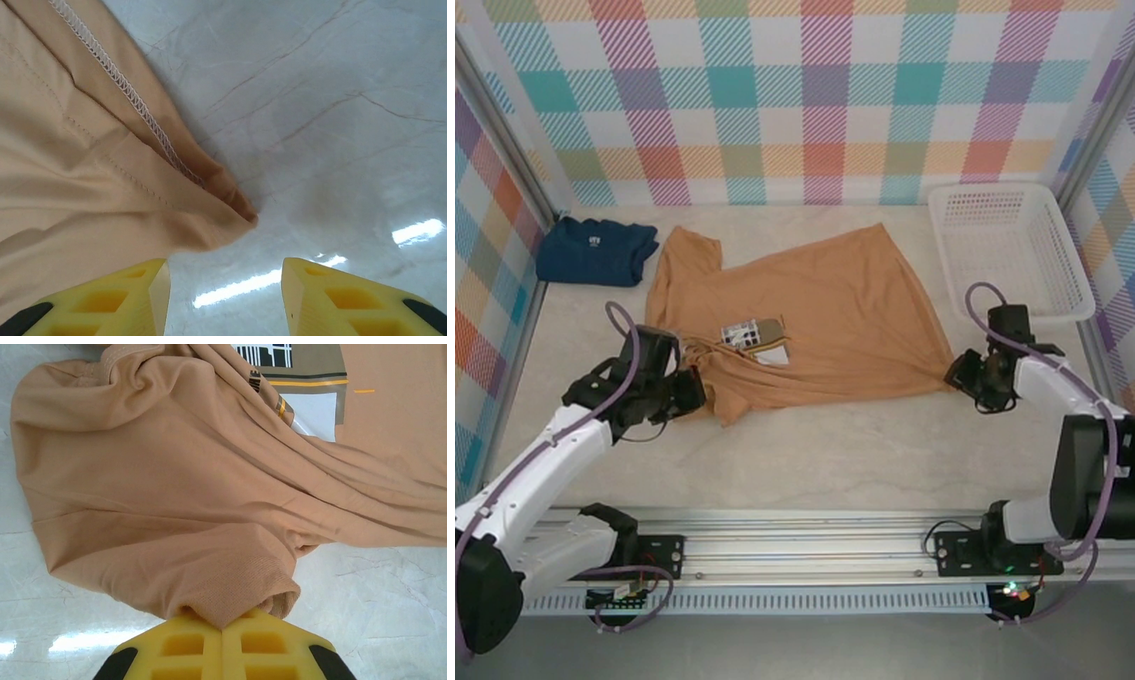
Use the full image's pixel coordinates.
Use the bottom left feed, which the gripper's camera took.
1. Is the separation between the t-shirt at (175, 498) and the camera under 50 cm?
Yes
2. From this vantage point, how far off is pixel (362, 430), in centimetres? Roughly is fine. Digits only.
25
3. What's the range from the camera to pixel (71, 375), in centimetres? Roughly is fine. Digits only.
16
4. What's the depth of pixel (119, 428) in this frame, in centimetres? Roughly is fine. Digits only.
17
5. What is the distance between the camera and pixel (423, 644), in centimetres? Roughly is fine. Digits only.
31
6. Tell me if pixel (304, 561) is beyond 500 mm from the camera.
No
